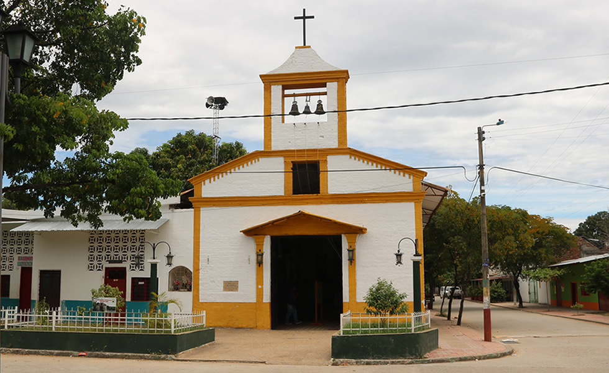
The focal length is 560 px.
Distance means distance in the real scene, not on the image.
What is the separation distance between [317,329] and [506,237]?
9.71m

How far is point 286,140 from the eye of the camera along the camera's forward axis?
21.2 m

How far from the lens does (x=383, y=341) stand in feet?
43.4

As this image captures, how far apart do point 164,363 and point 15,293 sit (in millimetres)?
13035

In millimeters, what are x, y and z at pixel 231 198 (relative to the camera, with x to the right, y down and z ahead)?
(-2767, 436, 21062)

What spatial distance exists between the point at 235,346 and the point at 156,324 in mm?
2472

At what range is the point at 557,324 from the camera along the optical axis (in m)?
25.8

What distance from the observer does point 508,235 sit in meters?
24.6

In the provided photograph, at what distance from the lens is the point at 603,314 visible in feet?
101

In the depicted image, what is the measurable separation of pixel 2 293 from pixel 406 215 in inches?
658

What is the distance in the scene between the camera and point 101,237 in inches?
867

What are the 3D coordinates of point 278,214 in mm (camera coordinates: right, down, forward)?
(-964, 1056, 20766)

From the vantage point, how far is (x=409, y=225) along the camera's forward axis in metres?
19.8

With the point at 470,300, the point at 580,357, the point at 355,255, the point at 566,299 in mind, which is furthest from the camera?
the point at 470,300

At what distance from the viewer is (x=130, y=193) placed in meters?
14.2

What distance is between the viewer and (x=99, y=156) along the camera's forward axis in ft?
45.9

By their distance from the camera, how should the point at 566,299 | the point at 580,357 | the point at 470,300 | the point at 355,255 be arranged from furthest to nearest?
the point at 470,300
the point at 566,299
the point at 355,255
the point at 580,357

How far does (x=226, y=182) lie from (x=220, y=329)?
17.9 feet

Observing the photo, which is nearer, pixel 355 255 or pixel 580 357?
pixel 580 357

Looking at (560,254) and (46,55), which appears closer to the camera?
(46,55)

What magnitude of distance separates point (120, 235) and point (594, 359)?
16.7 meters

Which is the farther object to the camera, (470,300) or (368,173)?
(470,300)

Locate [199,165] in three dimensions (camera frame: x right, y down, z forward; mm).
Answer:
(-7465, -1529, 39625)
